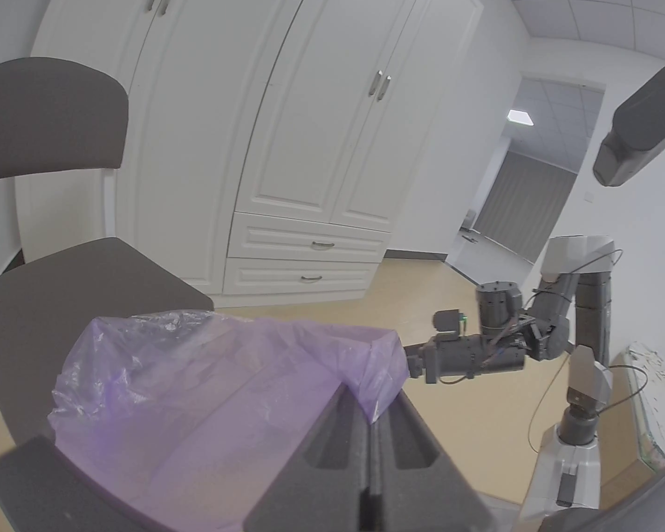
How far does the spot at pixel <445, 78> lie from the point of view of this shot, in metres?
0.852 metres
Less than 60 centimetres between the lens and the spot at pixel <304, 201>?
no
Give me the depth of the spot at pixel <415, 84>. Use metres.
0.823 metres
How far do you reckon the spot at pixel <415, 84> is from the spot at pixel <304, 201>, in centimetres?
69.9 centimetres
